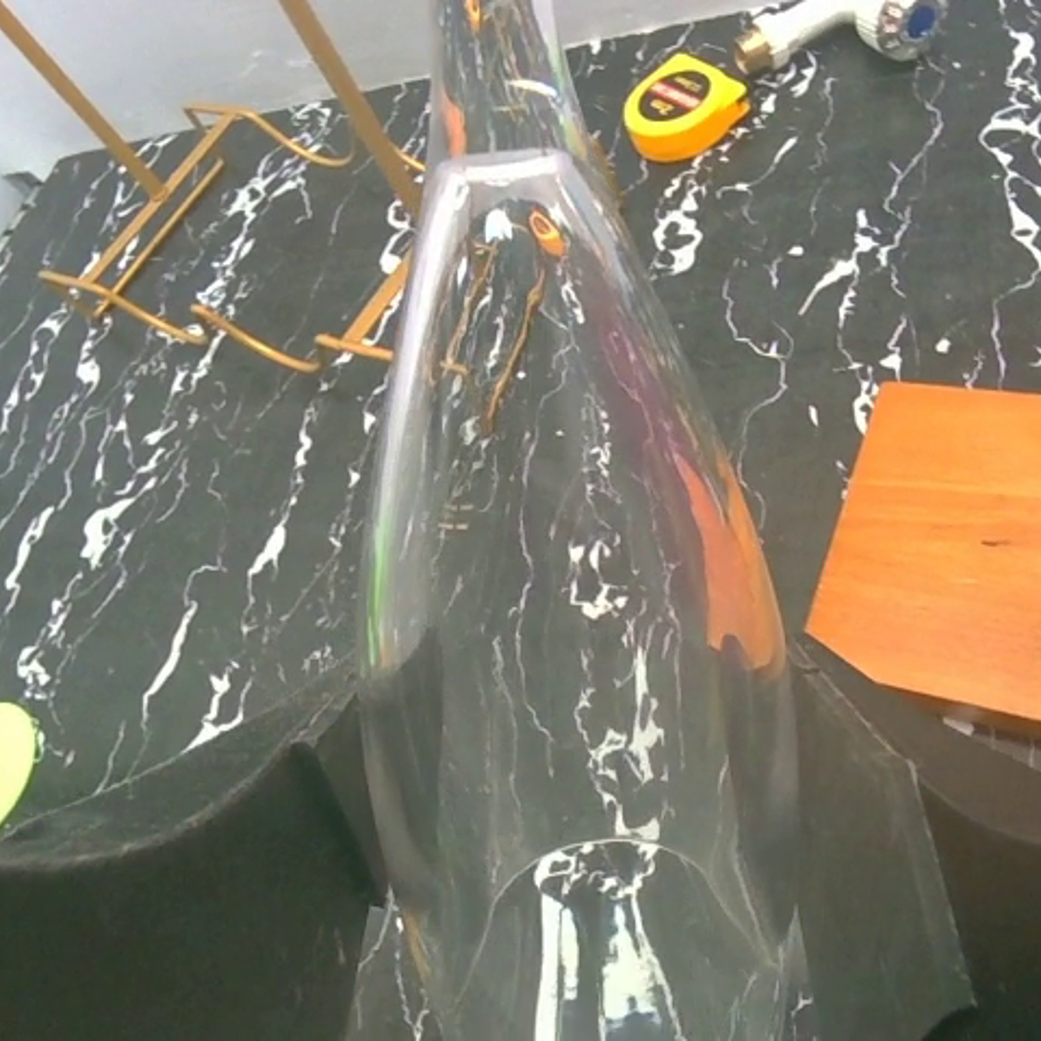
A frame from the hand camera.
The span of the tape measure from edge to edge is 0.060 m.
